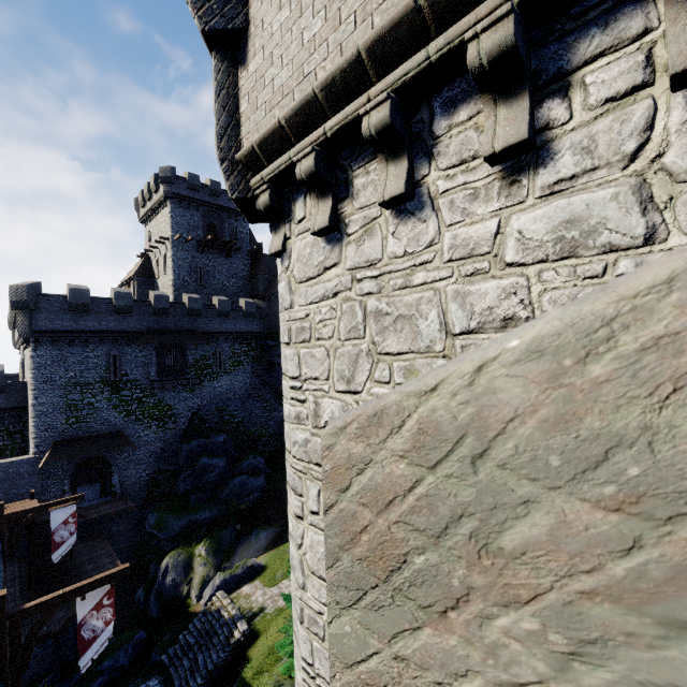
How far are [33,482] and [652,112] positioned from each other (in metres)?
36.0

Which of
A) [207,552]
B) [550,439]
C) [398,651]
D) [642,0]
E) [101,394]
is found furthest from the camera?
[101,394]

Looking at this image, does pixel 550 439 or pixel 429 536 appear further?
pixel 429 536

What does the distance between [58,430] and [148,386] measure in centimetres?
694

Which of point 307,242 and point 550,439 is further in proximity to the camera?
point 307,242

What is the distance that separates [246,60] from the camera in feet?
14.6

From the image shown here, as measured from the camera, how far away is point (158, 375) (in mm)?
32125

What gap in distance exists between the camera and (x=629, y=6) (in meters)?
2.04

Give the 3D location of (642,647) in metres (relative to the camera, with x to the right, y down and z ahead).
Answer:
(0.40, 0.41, 0.46)

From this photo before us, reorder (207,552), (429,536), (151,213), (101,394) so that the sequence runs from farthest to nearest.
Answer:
(151,213) > (101,394) > (207,552) > (429,536)

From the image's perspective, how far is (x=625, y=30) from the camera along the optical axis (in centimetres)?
206

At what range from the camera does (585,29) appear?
7.21ft

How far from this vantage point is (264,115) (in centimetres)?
418

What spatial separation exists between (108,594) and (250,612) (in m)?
10.9

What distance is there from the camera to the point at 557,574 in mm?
530

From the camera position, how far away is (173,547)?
27078 mm

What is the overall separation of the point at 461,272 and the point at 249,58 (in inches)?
161

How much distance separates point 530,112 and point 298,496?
4.54m

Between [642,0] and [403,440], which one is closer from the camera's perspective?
[403,440]

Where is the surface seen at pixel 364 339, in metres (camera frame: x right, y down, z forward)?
(0.22, -0.04, 3.59)

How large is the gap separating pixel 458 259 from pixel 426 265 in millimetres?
304

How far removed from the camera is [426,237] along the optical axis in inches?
120

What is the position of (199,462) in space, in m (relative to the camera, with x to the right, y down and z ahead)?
(-12.89, 10.59, 30.67)
